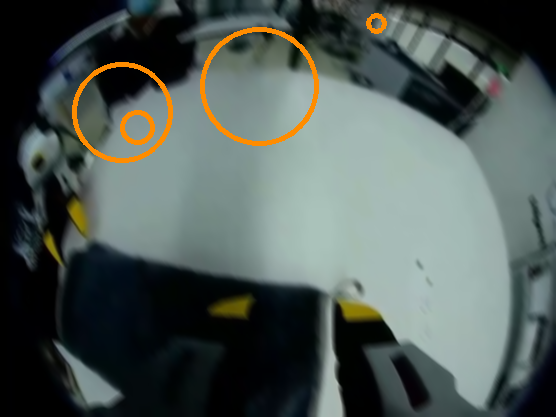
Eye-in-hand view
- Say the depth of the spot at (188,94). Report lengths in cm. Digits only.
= 28
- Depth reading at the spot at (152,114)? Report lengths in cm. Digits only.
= 25
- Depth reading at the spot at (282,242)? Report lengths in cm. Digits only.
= 19
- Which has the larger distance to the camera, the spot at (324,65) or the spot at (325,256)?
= spot at (324,65)
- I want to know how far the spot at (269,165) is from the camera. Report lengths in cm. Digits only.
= 23
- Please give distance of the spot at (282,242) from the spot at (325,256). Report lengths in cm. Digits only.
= 5
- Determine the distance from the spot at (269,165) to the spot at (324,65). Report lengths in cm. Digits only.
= 303
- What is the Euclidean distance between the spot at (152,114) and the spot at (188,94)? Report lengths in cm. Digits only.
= 9
